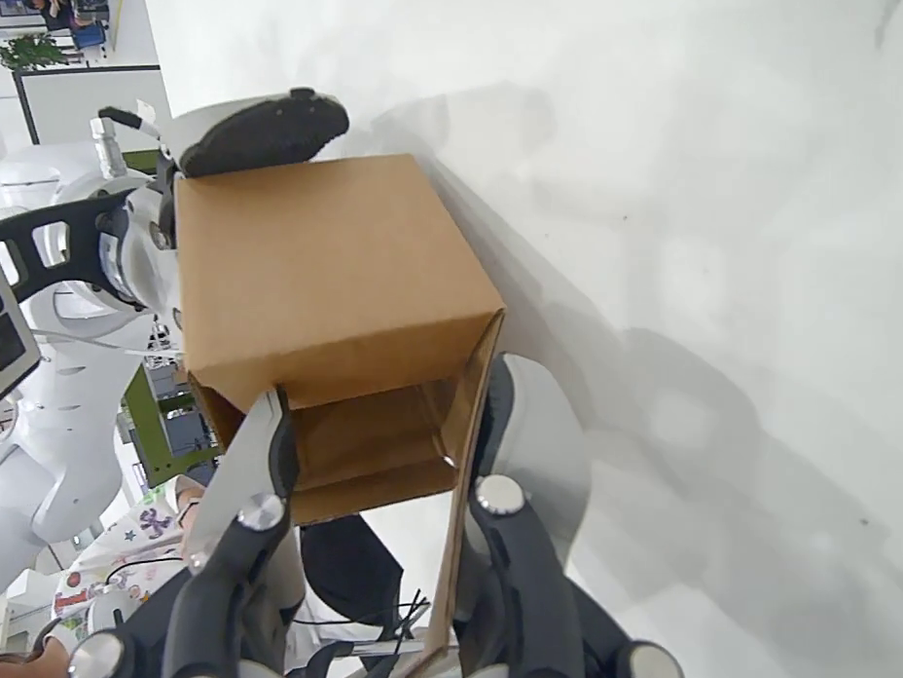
Q1. Length of the carton (longest side)? In centimetres, please. Tell me briefly.
A1. 11.6 cm or so.

Q2. What distance is the carton from the camera at? In centimetres, please. Tell me briefly.
A2. I'd estimate 12.4 cm.

Q3. Am I right that the carton is wider than 4 cm?
A3. Yes.

